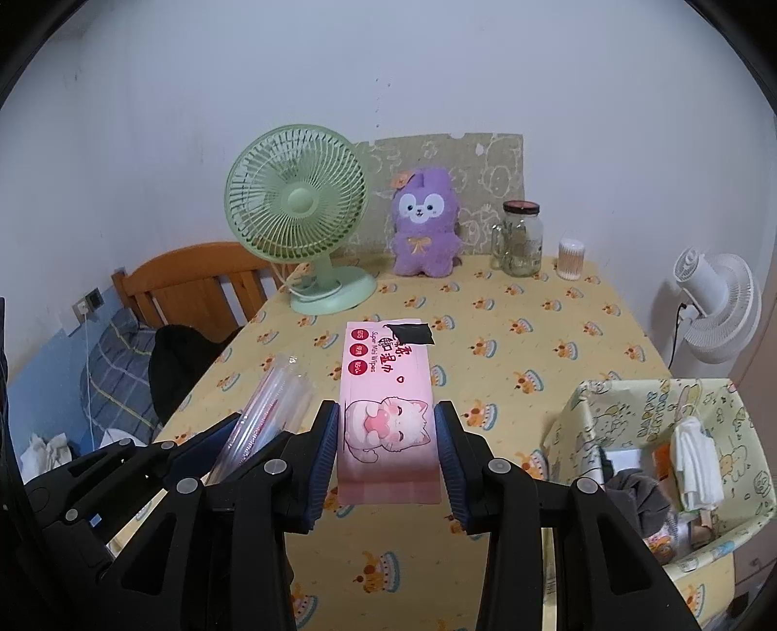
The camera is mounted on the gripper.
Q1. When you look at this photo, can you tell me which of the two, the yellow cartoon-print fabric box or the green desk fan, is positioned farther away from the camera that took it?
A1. green desk fan

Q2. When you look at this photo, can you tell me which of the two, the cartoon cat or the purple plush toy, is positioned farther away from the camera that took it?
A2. purple plush toy

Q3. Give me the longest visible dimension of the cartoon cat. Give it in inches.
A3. 1.3

